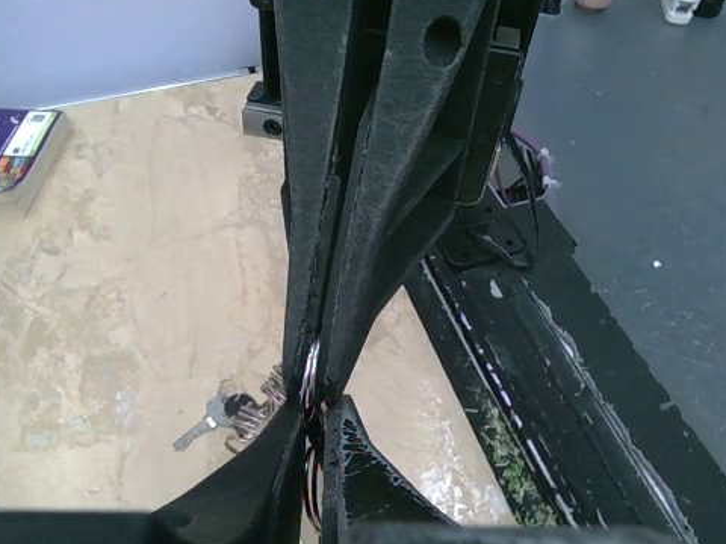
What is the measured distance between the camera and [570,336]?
1.460 feet

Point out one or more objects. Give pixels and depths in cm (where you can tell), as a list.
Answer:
- black-headed key (217,417): 39.8 cm
- keyring (312,369)

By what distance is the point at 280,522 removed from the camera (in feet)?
0.257

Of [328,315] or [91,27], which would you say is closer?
[328,315]

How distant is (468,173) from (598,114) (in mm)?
513

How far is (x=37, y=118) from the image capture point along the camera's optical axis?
1.869ft

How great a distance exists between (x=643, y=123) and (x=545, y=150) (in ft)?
0.400

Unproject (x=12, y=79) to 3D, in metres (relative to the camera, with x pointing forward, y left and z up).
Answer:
(0.632, 0.375, 0.206)

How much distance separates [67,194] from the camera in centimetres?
53.4

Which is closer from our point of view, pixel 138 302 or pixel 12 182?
pixel 138 302

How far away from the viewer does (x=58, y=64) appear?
638 millimetres

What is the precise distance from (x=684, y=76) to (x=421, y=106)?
2.200ft

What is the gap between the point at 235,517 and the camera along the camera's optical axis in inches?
2.74

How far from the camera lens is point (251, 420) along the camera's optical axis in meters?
0.396

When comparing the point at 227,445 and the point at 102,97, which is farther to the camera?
the point at 102,97

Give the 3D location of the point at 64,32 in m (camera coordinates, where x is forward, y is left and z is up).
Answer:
(0.616, 0.310, 0.248)

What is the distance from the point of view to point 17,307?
45.3 centimetres

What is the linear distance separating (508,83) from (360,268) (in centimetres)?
6.6
